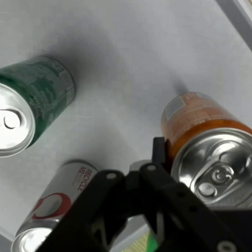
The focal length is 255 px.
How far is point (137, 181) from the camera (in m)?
0.120
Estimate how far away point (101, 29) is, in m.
0.244
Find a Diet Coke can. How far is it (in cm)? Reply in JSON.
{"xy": [59, 203], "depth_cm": 22.5}
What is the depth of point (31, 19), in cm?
23.9
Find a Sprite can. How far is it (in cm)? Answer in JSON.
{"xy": [51, 87], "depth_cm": 20.1}
